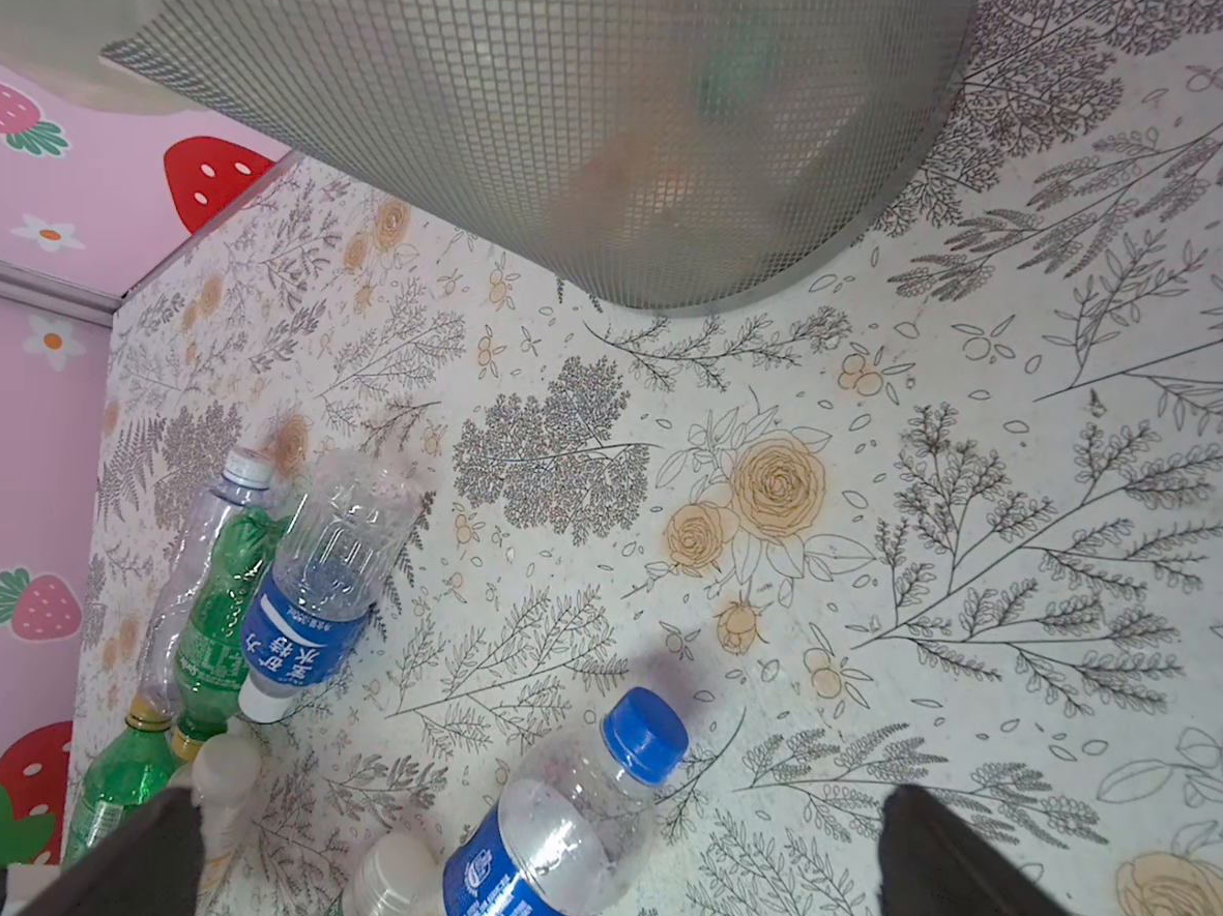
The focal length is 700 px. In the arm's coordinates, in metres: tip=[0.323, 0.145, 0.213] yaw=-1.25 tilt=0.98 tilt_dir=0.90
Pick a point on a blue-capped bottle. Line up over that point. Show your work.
Blue-capped bottle: pixel (555, 852)
Spot straight below the gripper: (896, 723)
Offset right in the picture ~ -0.117 m
Offset up in the picture ~ -0.044 m
Picture right, in the arm's axes = (cos(yaw), sin(yaw)) = (cos(-1.25), sin(-1.25)) = (0.315, -0.949)
Picture up, in the arm's axes = (-sin(yaw), cos(yaw)) = (0.949, 0.315)
Move = offset right * picture right + offset up * picture up = -0.117 * (0.315, -0.949) + (-0.044) * (0.949, 0.315) = (-0.079, 0.097) m
New position = tip + move = (0.323, 0.145) + (-0.079, 0.097) = (0.244, 0.242) m
Length of the move = sqrt((-0.079)**2 + 0.097**2) = 0.125 m
Lined up already (within 0.02 m)? 0.125 >= 0.02, so no
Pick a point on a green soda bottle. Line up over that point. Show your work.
Green soda bottle: pixel (210, 671)
Spot straight below the gripper: (896, 723)
Offset right in the picture ~ -0.387 m
Offset up in the picture ~ 0.017 m
Picture right, in the arm's axes = (cos(yaw), sin(yaw)) = (cos(-1.25), sin(-1.25)) = (0.315, -0.949)
Picture up, in the arm's axes = (-sin(yaw), cos(yaw)) = (0.949, 0.315)
Move = offset right * picture right + offset up * picture up = -0.387 * (0.315, -0.949) + 0.017 * (0.949, 0.315) = (-0.106, 0.373) m
New position = tip + move = (0.323, 0.145) + (-0.106, 0.373) = (0.217, 0.518) m
Length of the move = sqrt((-0.106)**2 + 0.373**2) = 0.388 m
Lined up already (within 0.02 m)? 0.388 >= 0.02, so no
